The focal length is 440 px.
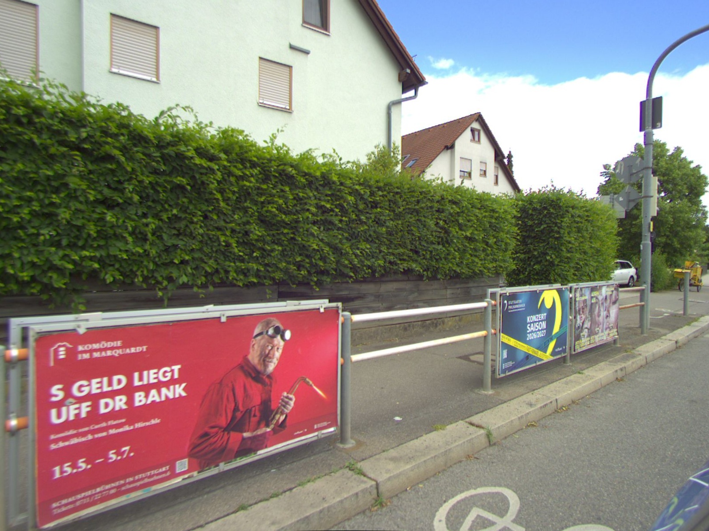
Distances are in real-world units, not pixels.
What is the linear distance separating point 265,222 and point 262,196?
12.6 inches

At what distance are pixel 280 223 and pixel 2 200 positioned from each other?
274 centimetres

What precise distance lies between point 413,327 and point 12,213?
5920 millimetres

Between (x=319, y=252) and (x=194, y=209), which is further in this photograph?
(x=319, y=252)

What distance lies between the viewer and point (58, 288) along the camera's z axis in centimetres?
412

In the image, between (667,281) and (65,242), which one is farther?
(667,281)

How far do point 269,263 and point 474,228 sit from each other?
4478 millimetres

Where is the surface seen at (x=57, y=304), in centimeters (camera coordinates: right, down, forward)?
(-282, 35, 415)

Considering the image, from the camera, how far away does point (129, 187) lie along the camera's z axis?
4276 mm

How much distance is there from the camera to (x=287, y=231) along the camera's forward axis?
5.59 m

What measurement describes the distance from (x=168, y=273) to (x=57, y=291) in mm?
993

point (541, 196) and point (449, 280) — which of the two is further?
point (541, 196)

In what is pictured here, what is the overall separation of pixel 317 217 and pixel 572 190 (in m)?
8.20

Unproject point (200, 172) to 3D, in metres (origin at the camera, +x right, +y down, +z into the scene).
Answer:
(-1.72, -1.00, 4.86)

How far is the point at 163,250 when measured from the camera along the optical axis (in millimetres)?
4606

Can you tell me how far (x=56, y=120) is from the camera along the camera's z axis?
12.6 feet

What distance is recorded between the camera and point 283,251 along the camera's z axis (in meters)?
5.60

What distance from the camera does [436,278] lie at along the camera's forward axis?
8.37 m

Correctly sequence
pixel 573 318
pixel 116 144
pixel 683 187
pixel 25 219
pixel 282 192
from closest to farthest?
pixel 25 219, pixel 116 144, pixel 282 192, pixel 573 318, pixel 683 187

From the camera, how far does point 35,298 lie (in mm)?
4086

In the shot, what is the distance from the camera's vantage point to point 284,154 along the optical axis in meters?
5.47

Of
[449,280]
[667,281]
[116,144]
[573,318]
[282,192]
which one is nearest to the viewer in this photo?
[116,144]

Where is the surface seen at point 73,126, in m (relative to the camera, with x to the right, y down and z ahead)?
(-2.56, -1.22, 3.98)
